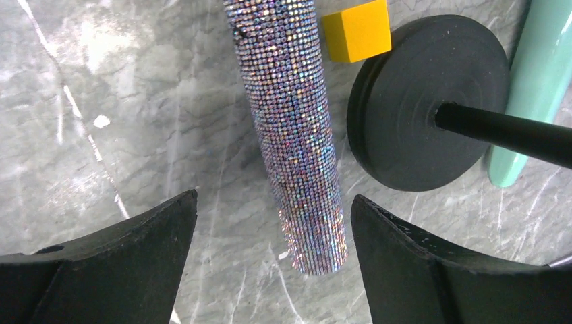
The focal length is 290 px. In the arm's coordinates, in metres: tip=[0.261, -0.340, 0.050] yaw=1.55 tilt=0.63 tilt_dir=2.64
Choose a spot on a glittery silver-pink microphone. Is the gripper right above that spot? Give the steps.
Glittery silver-pink microphone: at (272, 25)
Where the gripper would land: (257, 173)
Offset right in the picture ≈ -0.003 m
Offset up in the picture ≈ 0.079 m
Picture right, in the arm's axes = (cos(yaw), sin(yaw)) = (cos(1.55), sin(1.55)) = (0.021, 1.000)
Picture up, in the arm's axes = (-sin(yaw), cos(yaw)) = (-1.000, 0.021)
Move = offset right · picture right + offset up · picture up = -0.003 · (0.021, 1.000) + 0.079 · (-1.000, 0.021) = (-0.079, -0.001) m
Goal = tip + move = (0.261, -0.340) + (-0.079, -0.001) = (0.182, -0.341) m
Distance to move = √((-0.079)² + (-0.001)²) = 0.079 m
Lined up (within 0.02 m)? 0.079 ≥ 0.02, so no
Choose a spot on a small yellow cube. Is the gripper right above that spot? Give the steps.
Small yellow cube: at (356, 26)
Where the gripper would land: (257, 173)
Offset right in the picture ≈ 0.043 m
Offset up in the picture ≈ 0.082 m
Picture right, in the arm's axes = (cos(yaw), sin(yaw)) = (cos(1.55), sin(1.55)) = (0.021, 1.000)
Picture up, in the arm's axes = (-sin(yaw), cos(yaw)) = (-1.000, 0.021)
Move = offset right · picture right + offset up · picture up = 0.043 · (0.021, 1.000) + 0.082 · (-1.000, 0.021) = (-0.081, 0.045) m
Goal = tip + move = (0.261, -0.340) + (-0.081, 0.045) = (0.180, -0.295) m
Distance to move = √((-0.081)² + 0.045²) = 0.093 m
Lined up (within 0.02 m)? 0.093 ≥ 0.02, so no
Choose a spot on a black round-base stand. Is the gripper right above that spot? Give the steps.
Black round-base stand: at (442, 70)
Where the gripper would land: (257, 173)
Offset right in the picture ≈ 0.107 m
Offset up in the picture ≈ 0.062 m
Picture right, in the arm's axes = (cos(yaw), sin(yaw)) = (cos(1.55), sin(1.55)) = (0.021, 1.000)
Picture up, in the arm's axes = (-sin(yaw), cos(yaw)) = (-1.000, 0.021)
Move = offset right · picture right + offset up · picture up = 0.107 · (0.021, 1.000) + 0.062 · (-1.000, 0.021) = (-0.060, 0.108) m
Goal = tip + move = (0.261, -0.340) + (-0.060, 0.108) = (0.201, -0.232) m
Distance to move = √((-0.060)² + 0.108²) = 0.124 m
Lined up (within 0.02 m)? 0.124 ≥ 0.02, so no
